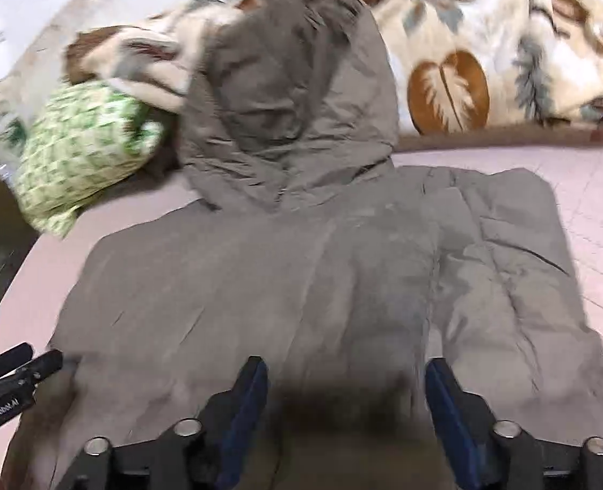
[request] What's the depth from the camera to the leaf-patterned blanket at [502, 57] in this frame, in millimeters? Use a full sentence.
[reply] The distance from the camera to the leaf-patterned blanket at [502, 57] is 308mm.
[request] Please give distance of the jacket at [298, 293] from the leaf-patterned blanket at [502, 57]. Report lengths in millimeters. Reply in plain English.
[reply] Straight-line distance, the jacket at [298, 293] to the leaf-patterned blanket at [502, 57]: 381mm.
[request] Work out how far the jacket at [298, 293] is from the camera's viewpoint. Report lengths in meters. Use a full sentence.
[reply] The camera sees the jacket at [298, 293] at a depth of 0.191m.
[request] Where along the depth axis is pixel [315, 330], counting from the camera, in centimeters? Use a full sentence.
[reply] Pixel [315, 330] has a depth from the camera of 17.3cm.
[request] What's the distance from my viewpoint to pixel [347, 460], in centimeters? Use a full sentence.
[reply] The z-distance from the camera to pixel [347, 460] is 14.3cm.
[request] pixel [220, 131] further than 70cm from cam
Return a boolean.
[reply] false
